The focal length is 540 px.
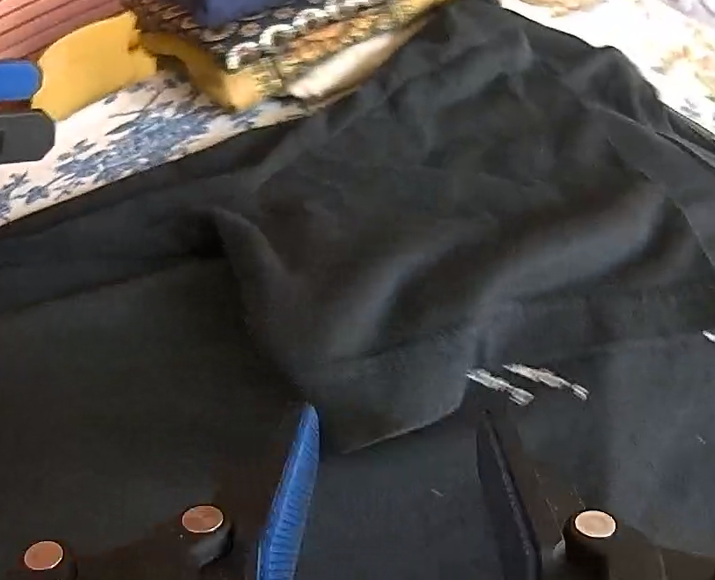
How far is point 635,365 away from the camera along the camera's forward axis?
0.158m

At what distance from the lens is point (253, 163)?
0.219 m

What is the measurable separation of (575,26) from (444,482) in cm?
101.6

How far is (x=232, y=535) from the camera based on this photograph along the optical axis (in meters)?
0.074

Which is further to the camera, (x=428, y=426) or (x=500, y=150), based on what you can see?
(x=500, y=150)

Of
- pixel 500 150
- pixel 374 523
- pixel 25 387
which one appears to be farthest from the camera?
pixel 500 150

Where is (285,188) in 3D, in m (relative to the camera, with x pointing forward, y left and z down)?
(0.211, 0.029, -0.040)

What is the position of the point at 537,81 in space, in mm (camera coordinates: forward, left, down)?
(261, -94, -111)

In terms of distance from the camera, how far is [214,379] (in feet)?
0.525

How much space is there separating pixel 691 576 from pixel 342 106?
22.3 cm

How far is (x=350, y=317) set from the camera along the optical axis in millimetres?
170

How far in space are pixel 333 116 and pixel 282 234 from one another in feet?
0.233

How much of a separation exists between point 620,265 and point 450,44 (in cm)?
15.0

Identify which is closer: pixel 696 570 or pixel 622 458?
pixel 696 570

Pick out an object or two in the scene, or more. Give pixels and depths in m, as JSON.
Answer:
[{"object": "chest", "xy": [645, 436], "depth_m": 0.142}]

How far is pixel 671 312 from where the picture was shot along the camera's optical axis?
170mm

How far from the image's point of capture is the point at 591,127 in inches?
9.43

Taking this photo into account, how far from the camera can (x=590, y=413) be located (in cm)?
14.9
